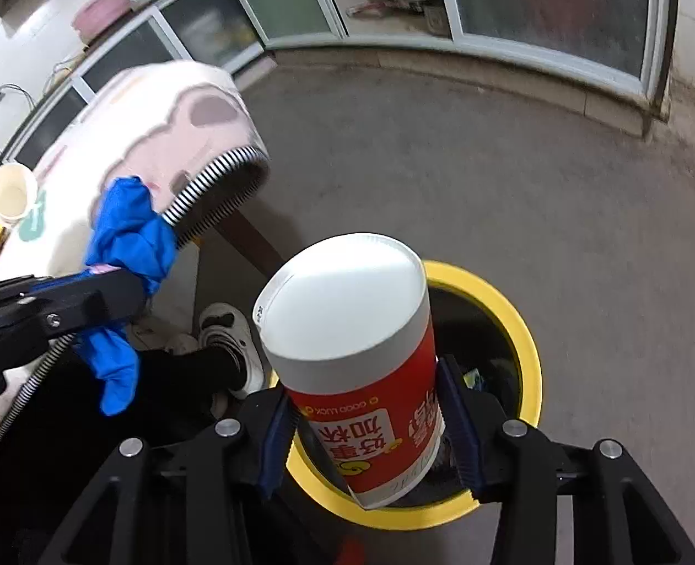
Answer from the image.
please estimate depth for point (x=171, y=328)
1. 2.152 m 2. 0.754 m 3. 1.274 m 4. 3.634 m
2
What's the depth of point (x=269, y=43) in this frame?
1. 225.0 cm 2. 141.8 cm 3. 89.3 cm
2
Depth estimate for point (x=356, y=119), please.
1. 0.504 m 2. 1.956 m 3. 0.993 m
3
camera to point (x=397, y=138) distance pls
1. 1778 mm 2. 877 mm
2
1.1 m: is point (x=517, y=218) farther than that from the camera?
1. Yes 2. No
2
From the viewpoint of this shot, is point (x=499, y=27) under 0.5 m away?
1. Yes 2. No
2
